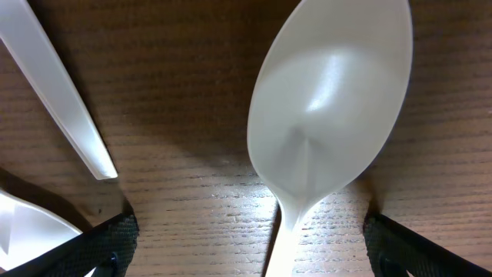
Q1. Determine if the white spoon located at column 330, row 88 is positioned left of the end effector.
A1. no

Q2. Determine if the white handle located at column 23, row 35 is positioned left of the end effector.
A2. yes

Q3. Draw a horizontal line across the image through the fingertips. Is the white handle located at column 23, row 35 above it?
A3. yes

